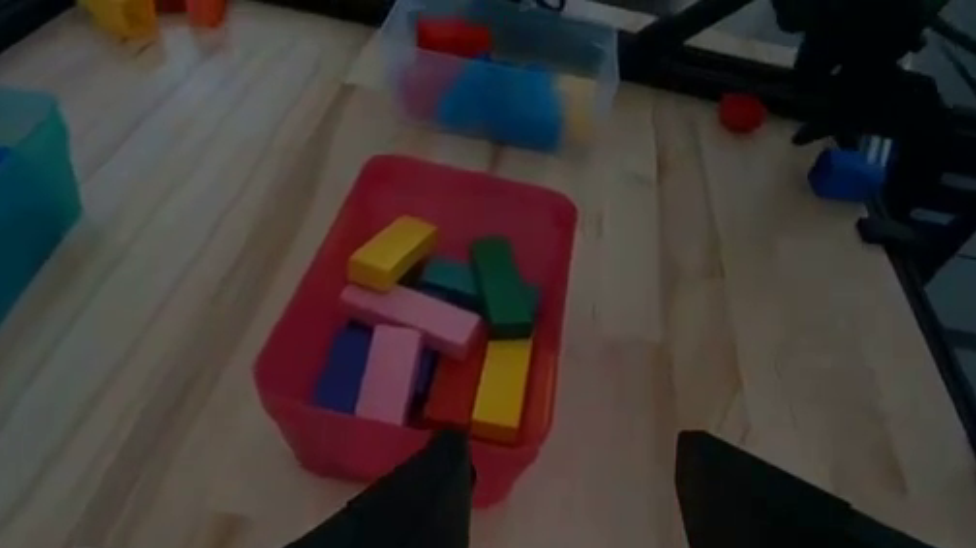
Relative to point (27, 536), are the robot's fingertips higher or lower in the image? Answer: Higher
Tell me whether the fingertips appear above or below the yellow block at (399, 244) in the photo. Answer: Below
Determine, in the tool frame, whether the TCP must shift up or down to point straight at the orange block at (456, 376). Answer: Down
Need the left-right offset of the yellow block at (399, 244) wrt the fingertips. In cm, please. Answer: Left by 8.2 centimeters
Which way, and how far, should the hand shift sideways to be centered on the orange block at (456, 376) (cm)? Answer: Left by 4.7 centimeters
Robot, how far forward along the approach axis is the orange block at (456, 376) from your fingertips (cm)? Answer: 21.7 centimeters
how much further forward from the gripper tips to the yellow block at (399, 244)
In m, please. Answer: 0.263 meters
